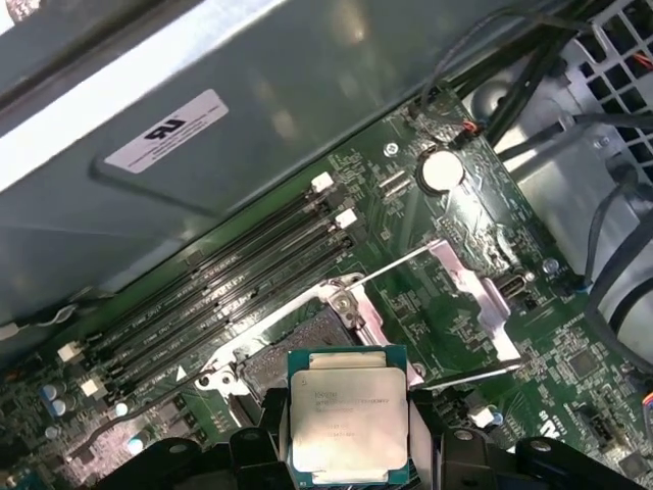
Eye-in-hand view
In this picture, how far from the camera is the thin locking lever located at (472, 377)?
approx. 20 centimeters
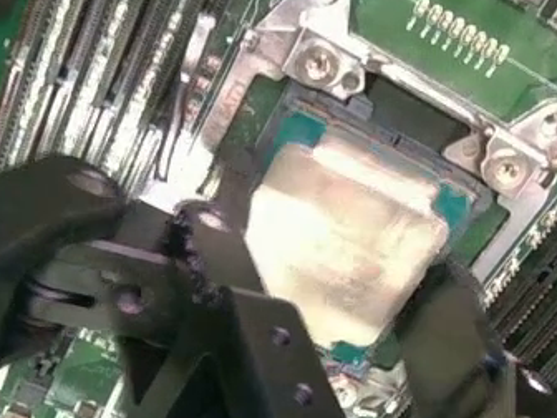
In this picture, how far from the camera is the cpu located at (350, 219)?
approx. 14 centimeters
